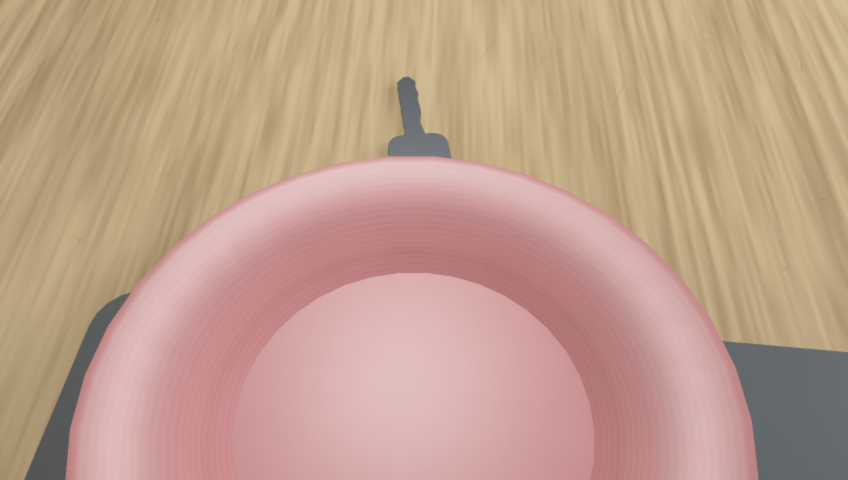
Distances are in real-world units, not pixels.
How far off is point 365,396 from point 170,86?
15.7 cm

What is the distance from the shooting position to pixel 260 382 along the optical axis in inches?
8.52

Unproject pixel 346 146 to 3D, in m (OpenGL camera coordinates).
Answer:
(-0.028, 0.034, -0.281)

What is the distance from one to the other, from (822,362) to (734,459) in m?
0.058

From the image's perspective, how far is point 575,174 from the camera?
0.275 metres

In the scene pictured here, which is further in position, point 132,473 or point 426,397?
point 426,397

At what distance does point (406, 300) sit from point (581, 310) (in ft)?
0.172

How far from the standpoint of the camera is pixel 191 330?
0.713ft

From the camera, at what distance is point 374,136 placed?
0.934 ft

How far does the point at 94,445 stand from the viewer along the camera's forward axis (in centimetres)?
19.1

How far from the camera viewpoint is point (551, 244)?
9.37 inches

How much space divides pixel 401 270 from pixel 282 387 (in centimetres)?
5.2

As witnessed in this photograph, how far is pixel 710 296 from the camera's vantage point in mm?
244

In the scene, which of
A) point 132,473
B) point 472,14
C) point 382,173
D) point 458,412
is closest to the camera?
point 132,473

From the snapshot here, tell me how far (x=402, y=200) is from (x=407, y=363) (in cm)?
5.5

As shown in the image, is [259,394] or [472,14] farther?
[472,14]

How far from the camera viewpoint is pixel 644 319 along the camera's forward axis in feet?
0.725

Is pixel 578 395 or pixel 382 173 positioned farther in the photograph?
pixel 382 173

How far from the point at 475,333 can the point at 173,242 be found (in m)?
0.104

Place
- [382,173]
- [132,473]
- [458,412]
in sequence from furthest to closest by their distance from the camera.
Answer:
[382,173] > [458,412] > [132,473]

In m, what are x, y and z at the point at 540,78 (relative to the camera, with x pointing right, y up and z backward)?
(0.047, 0.064, -0.307)

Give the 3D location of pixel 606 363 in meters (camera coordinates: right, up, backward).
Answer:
(0.052, -0.035, -0.218)

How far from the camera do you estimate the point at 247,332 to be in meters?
0.223
